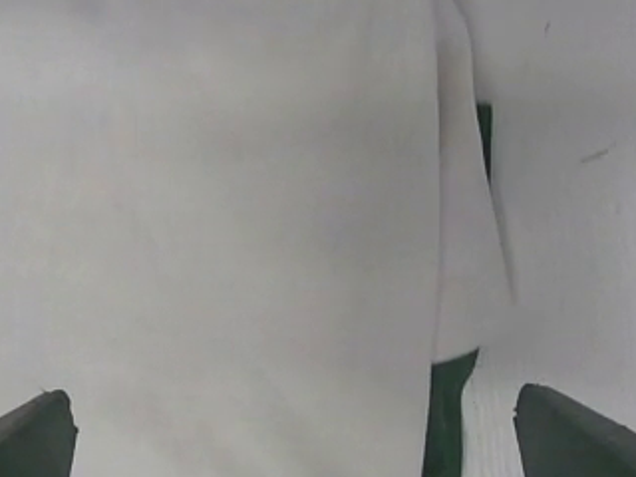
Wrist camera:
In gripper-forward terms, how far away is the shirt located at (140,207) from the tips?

16.0 cm

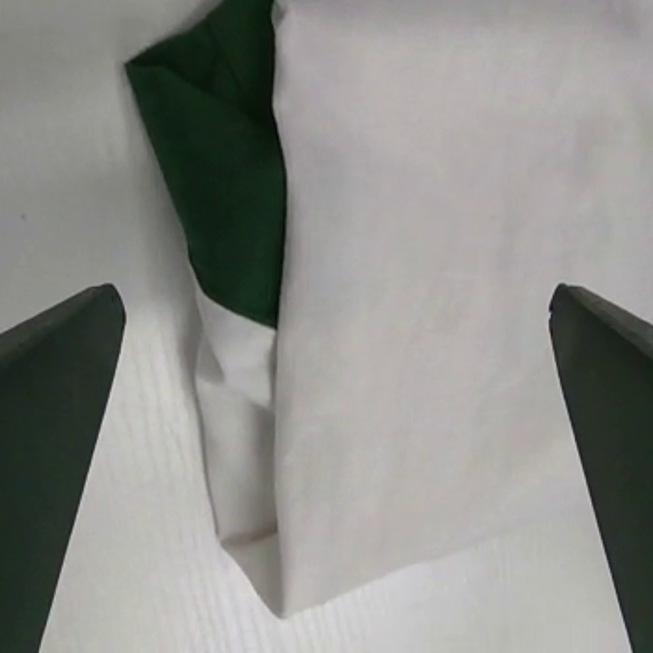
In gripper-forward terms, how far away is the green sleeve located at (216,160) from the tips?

7.4 cm

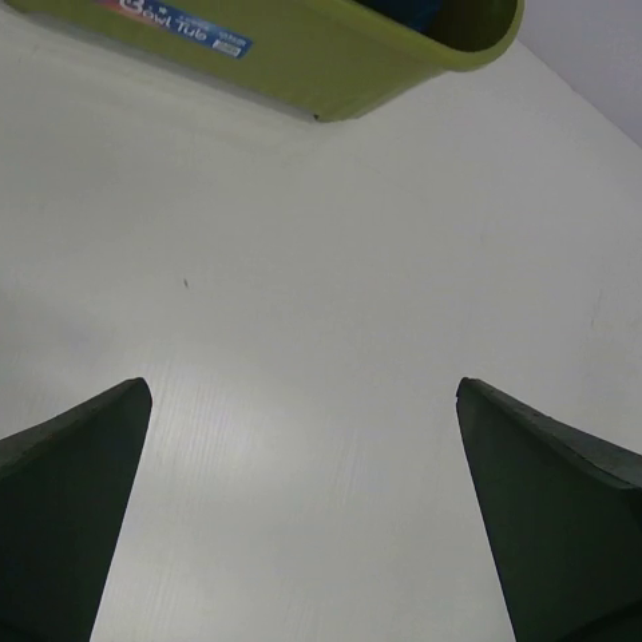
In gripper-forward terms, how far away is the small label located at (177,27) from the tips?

28.8 cm

